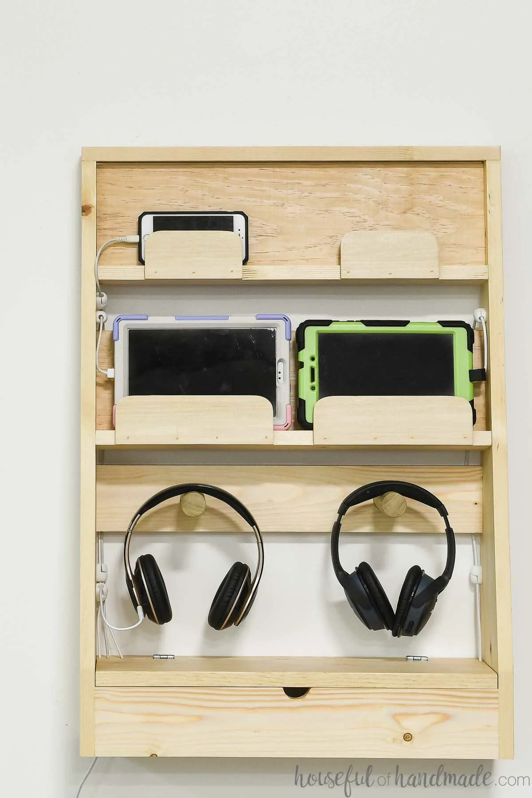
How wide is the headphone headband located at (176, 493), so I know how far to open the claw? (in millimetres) 162
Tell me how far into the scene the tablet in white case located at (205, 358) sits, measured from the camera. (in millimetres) 1199
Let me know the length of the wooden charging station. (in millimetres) 746
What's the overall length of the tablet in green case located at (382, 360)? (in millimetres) 214
